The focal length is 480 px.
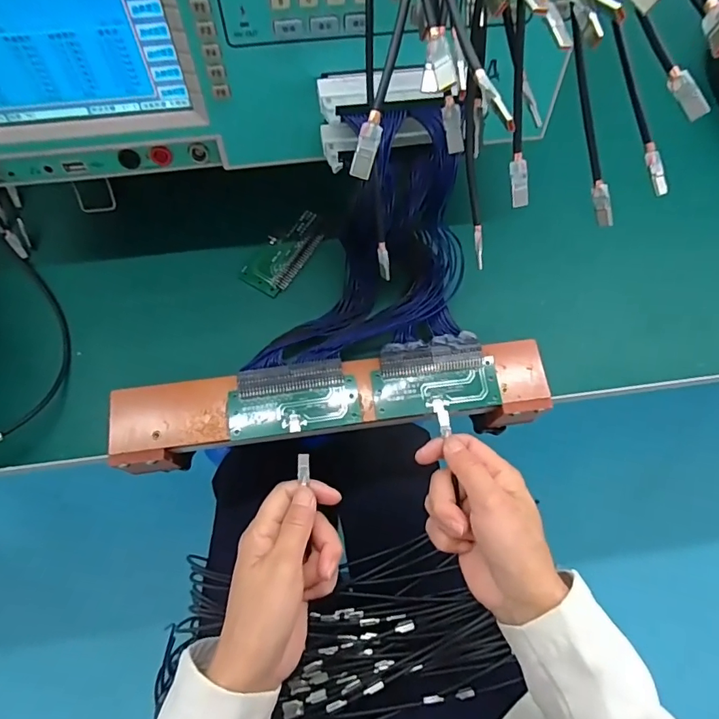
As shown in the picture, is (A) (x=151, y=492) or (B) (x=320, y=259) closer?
(B) (x=320, y=259)

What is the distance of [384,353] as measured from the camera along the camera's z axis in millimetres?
380

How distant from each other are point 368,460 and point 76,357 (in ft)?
0.964

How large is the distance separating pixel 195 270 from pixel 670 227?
442 millimetres

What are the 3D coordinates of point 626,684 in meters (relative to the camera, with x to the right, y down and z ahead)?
(0.162, 0.196, 0.292)

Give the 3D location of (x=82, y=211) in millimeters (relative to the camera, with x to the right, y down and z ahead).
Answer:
(-249, -133, 433)

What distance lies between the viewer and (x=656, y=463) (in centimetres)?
149.3

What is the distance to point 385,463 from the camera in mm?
516

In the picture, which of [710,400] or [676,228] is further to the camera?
[710,400]

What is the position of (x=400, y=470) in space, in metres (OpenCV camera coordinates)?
(0.043, 0.118, 0.510)

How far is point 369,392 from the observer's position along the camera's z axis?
0.376 metres

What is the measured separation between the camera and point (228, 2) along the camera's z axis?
0.863 ft

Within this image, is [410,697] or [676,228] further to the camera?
[676,228]

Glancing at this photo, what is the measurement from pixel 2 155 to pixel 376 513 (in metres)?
0.432

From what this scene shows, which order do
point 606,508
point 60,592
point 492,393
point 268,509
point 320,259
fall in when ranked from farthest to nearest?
point 606,508 → point 60,592 → point 320,259 → point 492,393 → point 268,509

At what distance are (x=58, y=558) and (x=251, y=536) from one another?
1340 millimetres

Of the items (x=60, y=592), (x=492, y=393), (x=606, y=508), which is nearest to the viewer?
(x=492, y=393)

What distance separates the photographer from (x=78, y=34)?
270mm

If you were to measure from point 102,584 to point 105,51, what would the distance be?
152.7 cm

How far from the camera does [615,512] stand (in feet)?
5.086

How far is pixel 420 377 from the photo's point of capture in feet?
1.238

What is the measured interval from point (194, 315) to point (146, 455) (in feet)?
0.409

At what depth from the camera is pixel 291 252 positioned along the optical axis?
0.420 m
